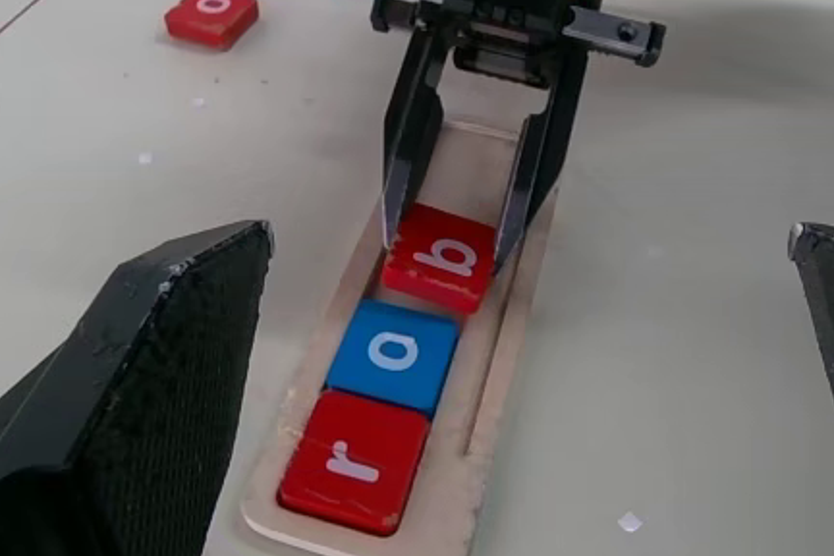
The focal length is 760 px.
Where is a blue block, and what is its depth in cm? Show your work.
Location: (396, 350)
Endpoints: (343, 340), (447, 369)
Span in pixels = √((447 − 343)² + (369 − 340)²) = 108 px
True span ≈ 3.1 cm
Distance from the camera = focal length × true span ÷ span in pixels = 760 × 3.1 ÷ 108 = 21.8 cm
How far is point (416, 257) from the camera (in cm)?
23.2
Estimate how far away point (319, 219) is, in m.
0.249
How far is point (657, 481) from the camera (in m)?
0.197
